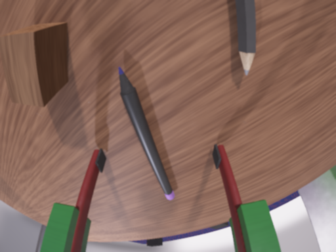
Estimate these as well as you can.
Let me know the depth of the pen at <143, 132>. I need it in cm. No need to be exact. Digits only.
=> 10
Let me know the depth of the block at <35, 62>. I need it in cm. No need to be exact. Digits only.
=> 5
Let me know the depth of point <273, 190>. I need it in cm. No need to be exact. Digits only.
=> 20
Let me know the depth of point <161, 242>. I need it in cm. No need to be exact. Digits only.
=> 218
Let me know the depth of point <169, 214>. I need it in cm. No need to be exact. Digits only.
=> 22
Let me know the depth of point <206, 190>. I need it in cm. No need to be exact. Digits only.
=> 17
